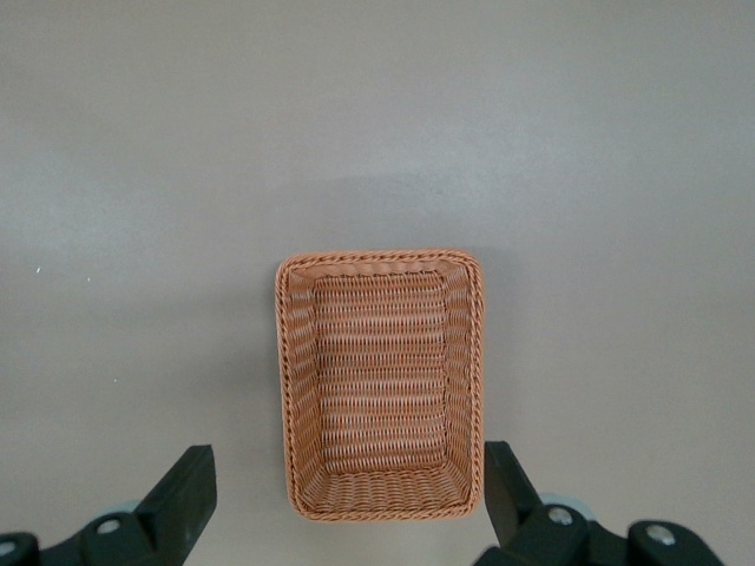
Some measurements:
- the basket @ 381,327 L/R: right
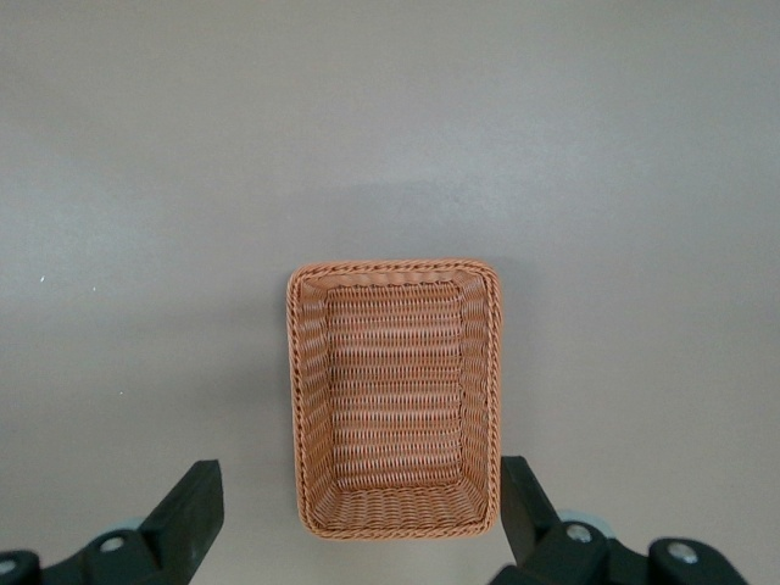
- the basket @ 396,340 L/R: right
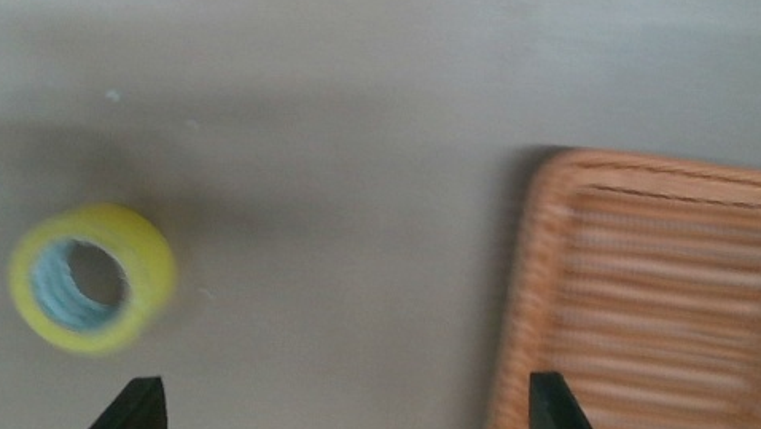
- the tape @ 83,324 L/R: left
